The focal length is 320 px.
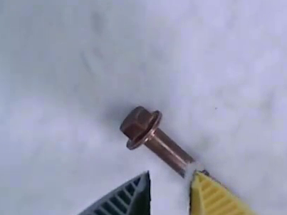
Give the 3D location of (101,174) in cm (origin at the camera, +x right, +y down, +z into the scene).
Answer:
(-1.9, 3.1, 15.1)

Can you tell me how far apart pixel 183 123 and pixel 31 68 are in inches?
2.62

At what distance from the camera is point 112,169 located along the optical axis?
0.15 m

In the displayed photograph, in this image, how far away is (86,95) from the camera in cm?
13.6

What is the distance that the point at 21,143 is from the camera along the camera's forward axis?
0.14m

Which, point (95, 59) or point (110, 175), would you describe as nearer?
point (95, 59)

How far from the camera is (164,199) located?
156mm

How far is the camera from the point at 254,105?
5.41 inches

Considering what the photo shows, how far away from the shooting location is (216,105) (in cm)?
13.7

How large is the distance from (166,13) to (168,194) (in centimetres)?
8.4

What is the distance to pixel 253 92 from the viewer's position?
5.33 inches

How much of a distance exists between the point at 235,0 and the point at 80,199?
0.366 feet

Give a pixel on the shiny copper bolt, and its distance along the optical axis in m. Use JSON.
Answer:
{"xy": [156, 140], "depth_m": 0.134}

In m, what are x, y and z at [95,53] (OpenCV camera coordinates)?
(-0.019, -0.022, 0.129)

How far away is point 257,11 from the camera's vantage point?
12.2 centimetres

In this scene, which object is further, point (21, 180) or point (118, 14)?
point (21, 180)
